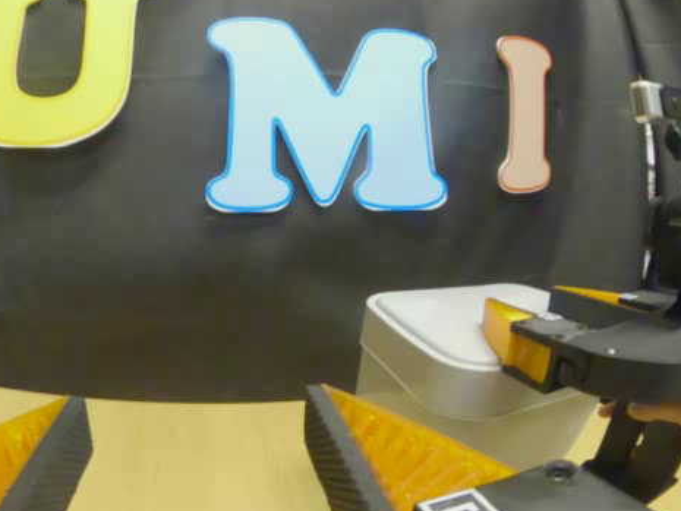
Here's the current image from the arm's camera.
<question>What's the range from the camera to the surface at (213, 292) in cm?</question>
<answer>approx. 71 centimetres</answer>
<question>Give me the depth of the surface at (322, 138). [cm]</question>
<answer>approx. 71 centimetres</answer>
<question>Pick the nearer of the surface at (28, 81) and the surface at (507, 214).</question>
<answer>the surface at (28, 81)</answer>
